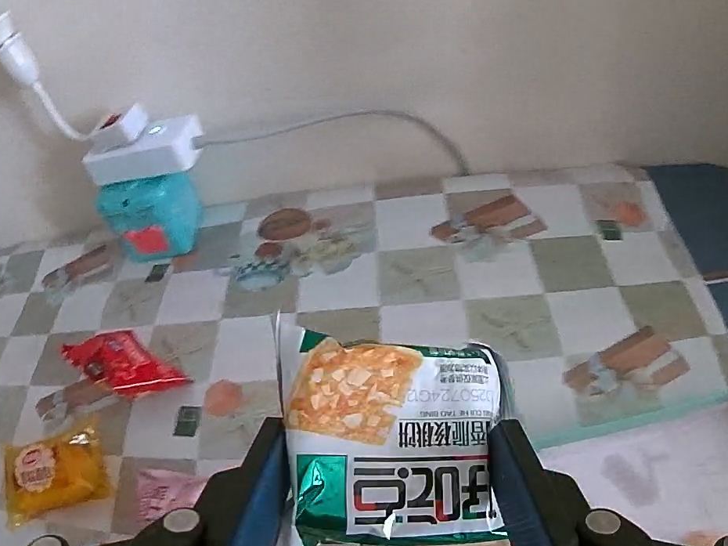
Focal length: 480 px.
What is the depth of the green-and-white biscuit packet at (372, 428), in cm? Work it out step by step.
Actual size ≈ 5.1 cm
Edges: (286, 430), (493, 426)
Apparent size = sqrt((493 - 286)^2 + (430 - 426)^2) = 207 px
Distance = focal length * actual size / apparent size = 480 * 5.1 / 207 = 11.8 cm
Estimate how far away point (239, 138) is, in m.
0.424
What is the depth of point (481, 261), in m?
0.396
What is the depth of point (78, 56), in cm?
33.1
